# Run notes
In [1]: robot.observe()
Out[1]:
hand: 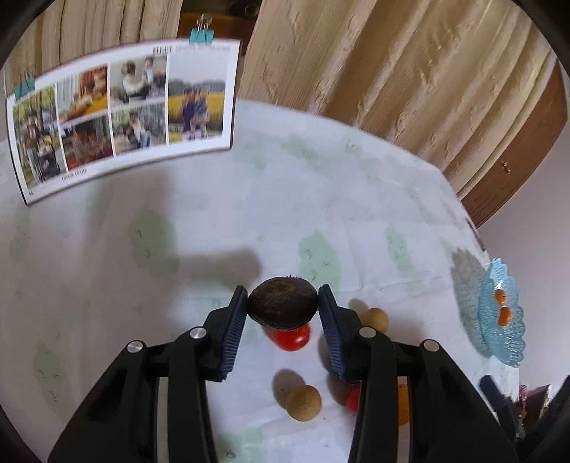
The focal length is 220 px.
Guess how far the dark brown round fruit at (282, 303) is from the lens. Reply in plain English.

10.8cm.

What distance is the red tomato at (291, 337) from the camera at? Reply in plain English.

I'd estimate 14.0cm.

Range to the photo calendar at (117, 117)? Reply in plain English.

That's 15.4cm.

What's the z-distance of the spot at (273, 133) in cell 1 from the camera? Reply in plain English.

The depth is 30.5cm.

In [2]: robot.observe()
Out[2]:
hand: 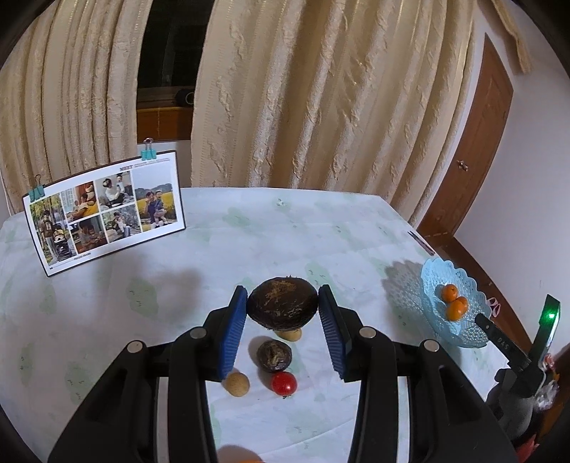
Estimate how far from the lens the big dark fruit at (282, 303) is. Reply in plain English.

Looks like 11.1cm.

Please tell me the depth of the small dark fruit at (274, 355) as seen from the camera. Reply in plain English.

21.1cm.

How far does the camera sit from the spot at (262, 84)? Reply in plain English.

Somewhere near 47.7cm.

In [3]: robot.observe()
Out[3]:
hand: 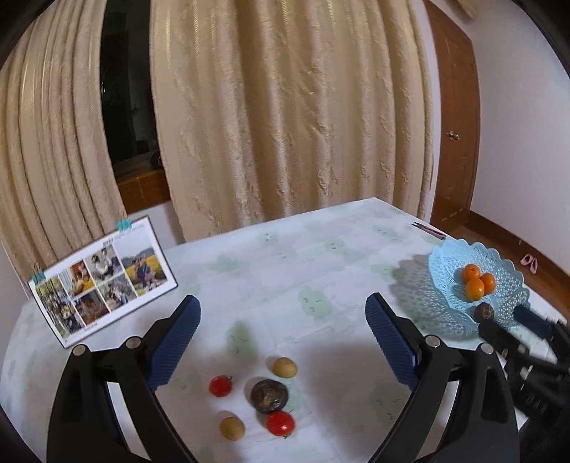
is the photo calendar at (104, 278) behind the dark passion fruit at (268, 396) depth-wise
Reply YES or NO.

YES.

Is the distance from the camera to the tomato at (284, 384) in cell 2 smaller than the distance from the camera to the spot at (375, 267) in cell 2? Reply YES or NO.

YES.

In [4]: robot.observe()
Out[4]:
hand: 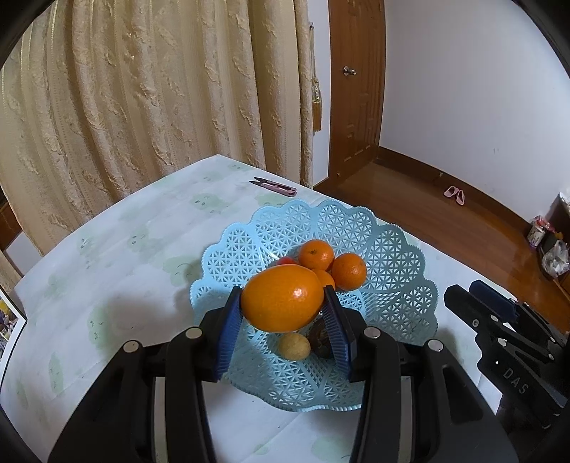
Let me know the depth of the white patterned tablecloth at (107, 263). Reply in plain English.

Estimated at 26.3cm.

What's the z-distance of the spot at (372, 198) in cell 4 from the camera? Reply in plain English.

Estimated at 164.9cm.

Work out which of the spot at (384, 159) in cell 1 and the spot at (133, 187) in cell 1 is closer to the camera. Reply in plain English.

That would be the spot at (133, 187) in cell 1.

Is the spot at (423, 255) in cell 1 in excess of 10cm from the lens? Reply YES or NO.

YES.

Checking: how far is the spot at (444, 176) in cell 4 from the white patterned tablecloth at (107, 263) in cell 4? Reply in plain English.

Approximately 246.5cm.

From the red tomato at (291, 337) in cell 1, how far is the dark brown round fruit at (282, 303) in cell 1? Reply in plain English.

About 4.9cm.

